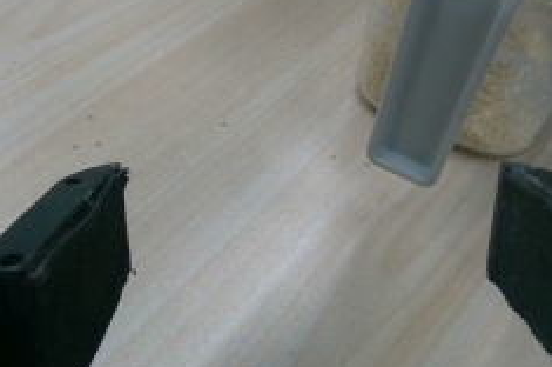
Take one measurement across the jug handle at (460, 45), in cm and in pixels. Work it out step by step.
Actual size ≈ 2.1 cm
Opposite edges: (407, 20), (490, 60)
Size in the image = sqrt((490 - 407)^2 + (60 - 20)^2) = 92 px
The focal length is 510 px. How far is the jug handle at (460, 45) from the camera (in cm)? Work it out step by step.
Depth = focal length * actual size / size in the image = 510 * 2.1 / 92 = 11.6 cm
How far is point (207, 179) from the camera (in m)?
0.178
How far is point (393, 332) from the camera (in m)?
0.146
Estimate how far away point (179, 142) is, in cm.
18.8
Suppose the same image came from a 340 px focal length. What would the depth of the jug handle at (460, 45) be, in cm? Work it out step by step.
Depth = focal length * actual size / size in the image = 340 * 2.1 / 92 = 7.8 cm
